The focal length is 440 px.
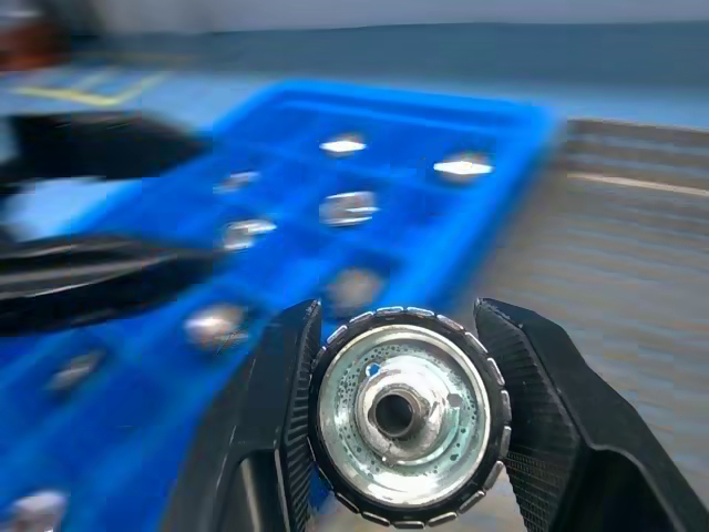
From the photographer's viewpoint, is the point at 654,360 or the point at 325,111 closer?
the point at 654,360

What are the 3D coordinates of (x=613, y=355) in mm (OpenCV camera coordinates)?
(128, 43, 210)

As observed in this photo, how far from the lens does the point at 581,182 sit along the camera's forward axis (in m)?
0.296

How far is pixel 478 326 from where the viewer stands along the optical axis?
9.5cm

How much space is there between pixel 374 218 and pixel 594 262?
13.1 cm

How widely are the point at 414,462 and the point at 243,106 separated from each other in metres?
0.322

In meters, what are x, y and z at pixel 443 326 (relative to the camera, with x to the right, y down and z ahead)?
(0.018, 0.011, 0.081)

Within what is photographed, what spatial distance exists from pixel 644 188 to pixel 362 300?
203mm

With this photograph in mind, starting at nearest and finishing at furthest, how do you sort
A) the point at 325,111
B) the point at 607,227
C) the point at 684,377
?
the point at 684,377 → the point at 607,227 → the point at 325,111

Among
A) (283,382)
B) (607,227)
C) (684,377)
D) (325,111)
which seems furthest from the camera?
(325,111)

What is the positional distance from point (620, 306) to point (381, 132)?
18.4 cm

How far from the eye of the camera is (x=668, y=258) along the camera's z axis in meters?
0.243

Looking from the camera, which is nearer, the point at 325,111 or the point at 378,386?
the point at 378,386

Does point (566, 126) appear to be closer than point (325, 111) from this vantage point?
Yes

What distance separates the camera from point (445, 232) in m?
0.207

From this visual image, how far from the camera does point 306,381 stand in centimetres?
7.4

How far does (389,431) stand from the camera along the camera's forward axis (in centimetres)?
7.5

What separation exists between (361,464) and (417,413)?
0.013 m

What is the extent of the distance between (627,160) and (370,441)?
29.2cm

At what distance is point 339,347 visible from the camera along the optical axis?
0.082 metres

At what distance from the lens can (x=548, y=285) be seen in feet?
0.805

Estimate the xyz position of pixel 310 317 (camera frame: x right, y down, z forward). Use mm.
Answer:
(-8, 10, 89)

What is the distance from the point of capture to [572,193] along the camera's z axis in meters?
0.291
